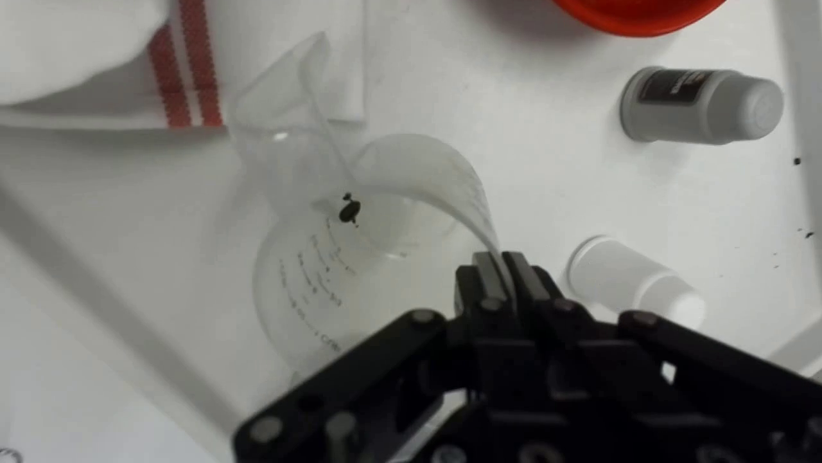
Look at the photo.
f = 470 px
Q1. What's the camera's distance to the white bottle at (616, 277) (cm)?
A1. 28.4 cm

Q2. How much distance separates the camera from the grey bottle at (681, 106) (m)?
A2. 0.251 m

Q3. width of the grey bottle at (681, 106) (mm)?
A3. 40 mm

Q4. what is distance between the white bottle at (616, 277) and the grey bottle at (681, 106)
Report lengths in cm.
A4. 10.2 cm

